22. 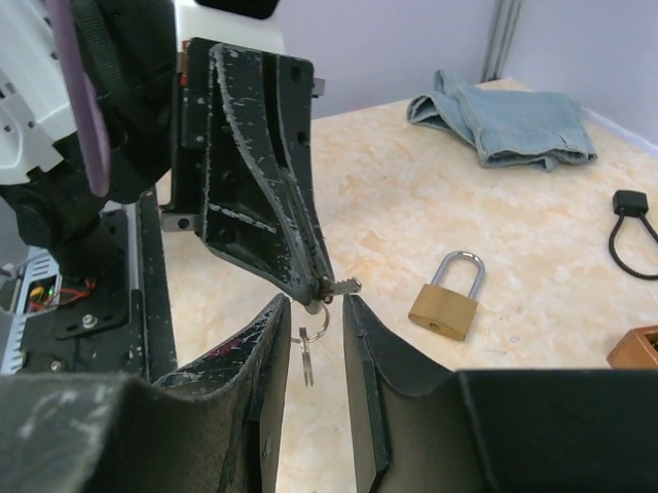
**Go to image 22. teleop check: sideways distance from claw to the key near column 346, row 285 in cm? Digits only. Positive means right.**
1.1

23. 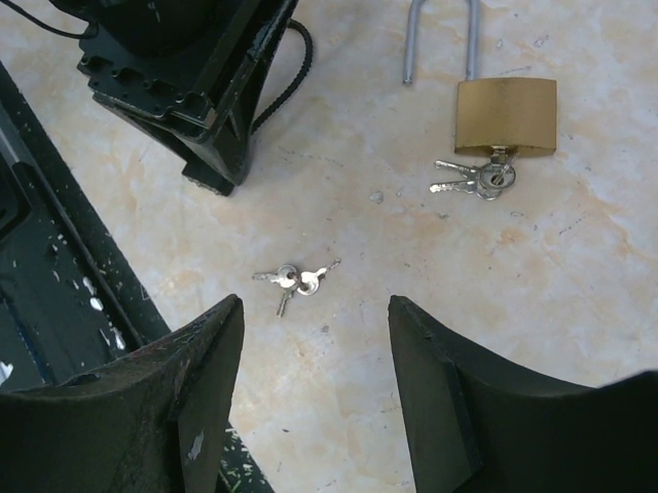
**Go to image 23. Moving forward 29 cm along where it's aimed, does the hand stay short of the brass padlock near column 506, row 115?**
No

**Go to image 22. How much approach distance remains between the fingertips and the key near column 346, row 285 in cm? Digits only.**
1.1

